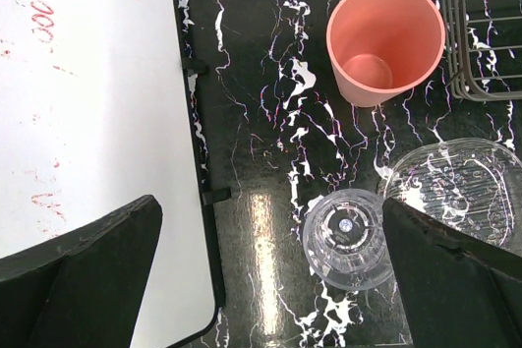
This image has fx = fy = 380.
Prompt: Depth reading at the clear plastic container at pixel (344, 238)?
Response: 400 mm

